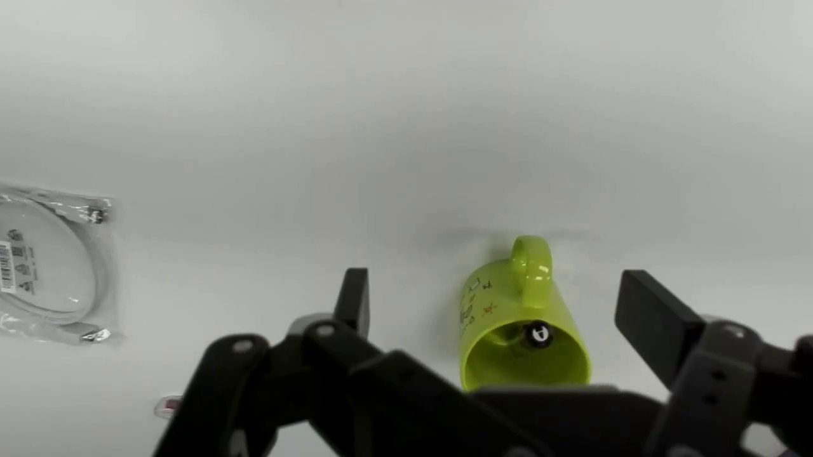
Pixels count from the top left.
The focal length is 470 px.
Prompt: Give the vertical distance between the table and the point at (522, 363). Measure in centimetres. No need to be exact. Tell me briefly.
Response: Measured up from the table, the point at (522, 363) is at 4 centimetres.

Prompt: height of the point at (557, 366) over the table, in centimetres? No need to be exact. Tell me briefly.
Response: The point at (557, 366) is 7 centimetres above the table.

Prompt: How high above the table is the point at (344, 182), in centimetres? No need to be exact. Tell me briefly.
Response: Relative to the table, the height of the point at (344, 182) is 0 centimetres.

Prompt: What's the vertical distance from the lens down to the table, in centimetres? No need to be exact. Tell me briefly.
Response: The camera is 35 centimetres above the table.

